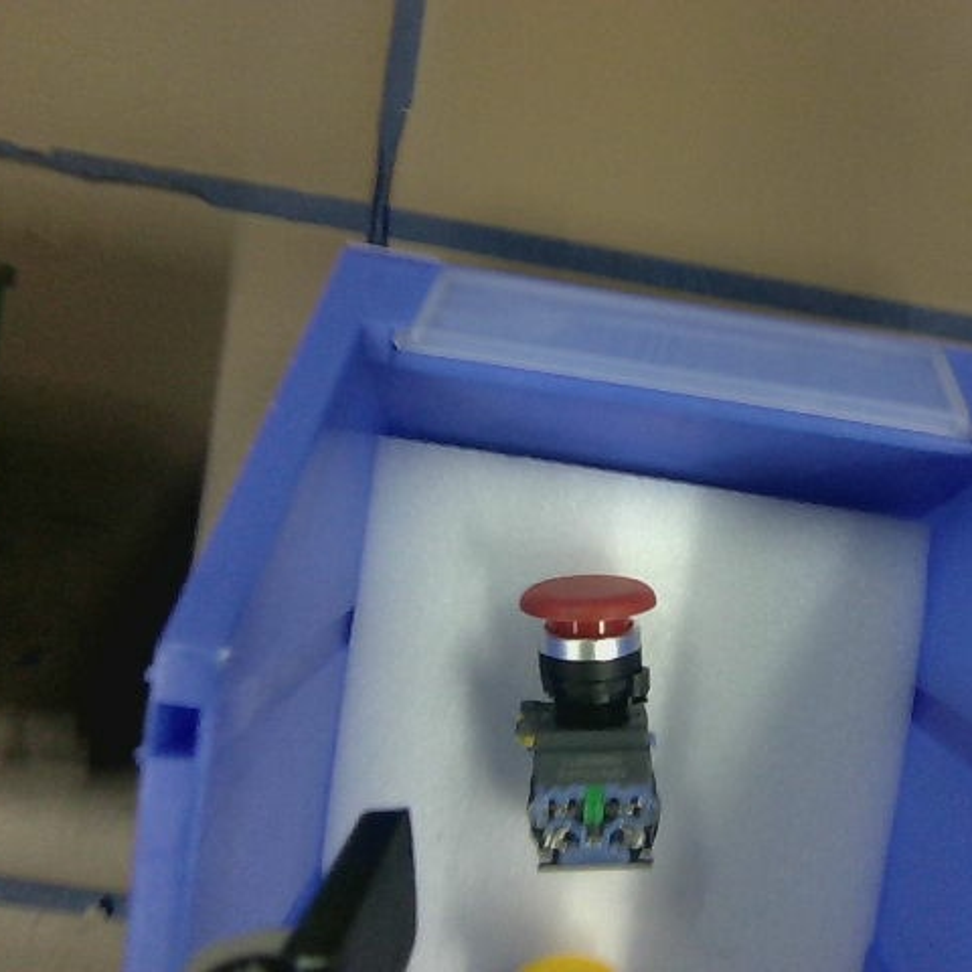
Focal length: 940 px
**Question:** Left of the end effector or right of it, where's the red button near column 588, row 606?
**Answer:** left

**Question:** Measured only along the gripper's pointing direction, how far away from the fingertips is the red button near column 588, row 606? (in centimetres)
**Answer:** 9.5

